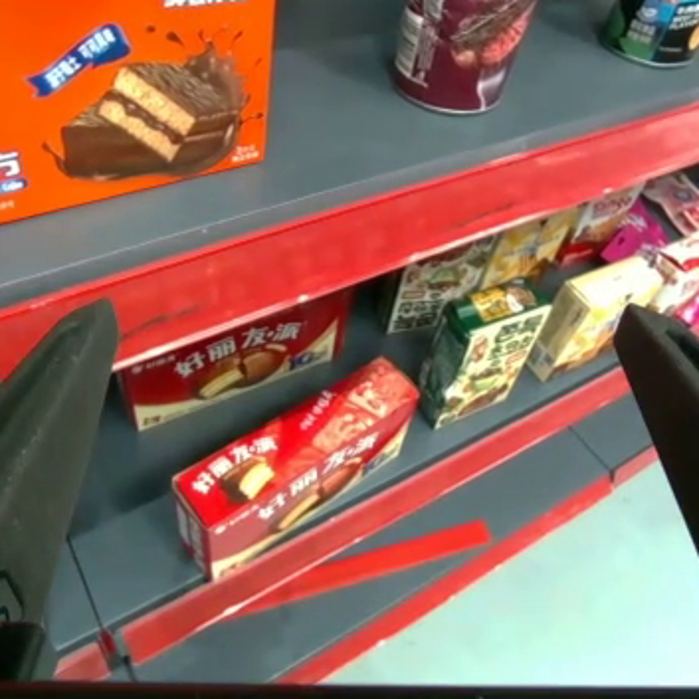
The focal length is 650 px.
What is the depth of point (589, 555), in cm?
128.8
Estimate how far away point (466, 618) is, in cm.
117.7
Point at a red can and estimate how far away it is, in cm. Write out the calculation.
Pixel: (462, 26)
Edge pixels: (399, 50), (515, 50)
Apparent size = 515 − 399 = 116 px
Actual size ≈ 6.2 cm
Distance = focal length × actual size / apparent size = 650 × 6.2 / 116 = 34.7 cm
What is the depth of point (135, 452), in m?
0.669
